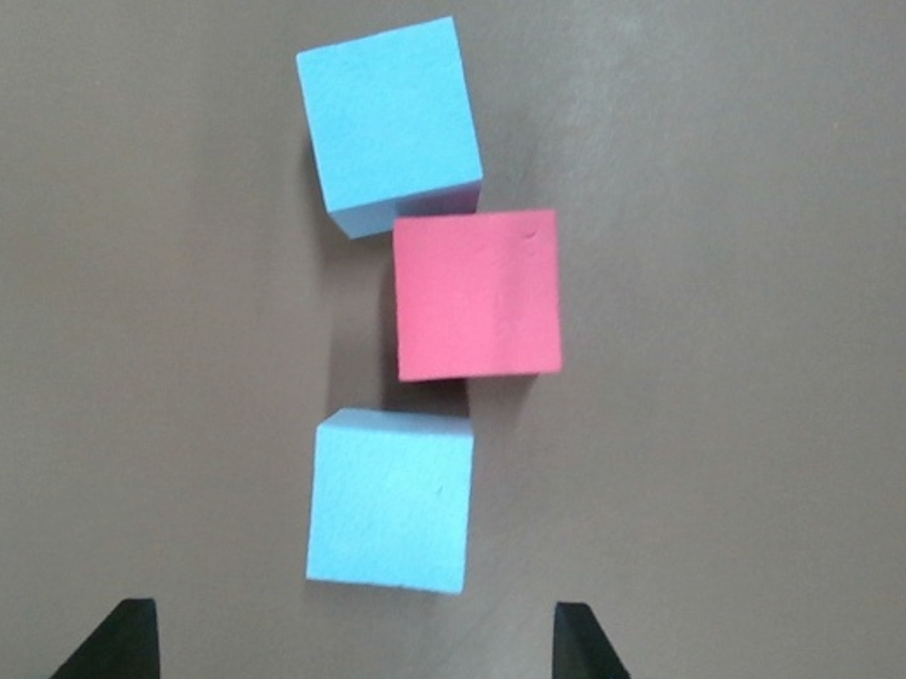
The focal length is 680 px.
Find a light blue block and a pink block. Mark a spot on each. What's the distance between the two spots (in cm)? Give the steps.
Light blue block: at (389, 499), depth ≈ 25.3 cm
Pink block: at (474, 273), depth ≈ 24.7 cm
Gap in the image plane ≈ 8.9 cm
Depth gap = 25.3 - 24.7 = 0.6 cm
Distance = √(gap in the image plane² + depth gap²) = √(8.9² + 0.6²) = 8.9 cm
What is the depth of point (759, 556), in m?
0.303
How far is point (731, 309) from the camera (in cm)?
29.7
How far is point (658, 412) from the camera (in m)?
0.303
